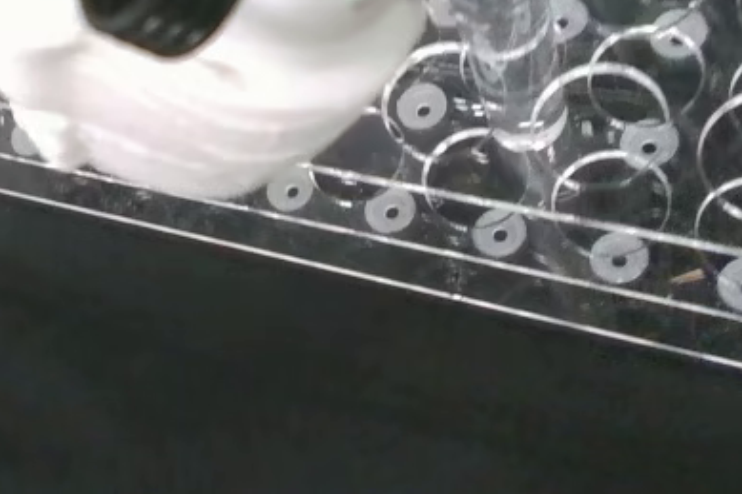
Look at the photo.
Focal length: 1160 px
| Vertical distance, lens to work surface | 0.235 m |
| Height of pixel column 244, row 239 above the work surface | 0.000 m |
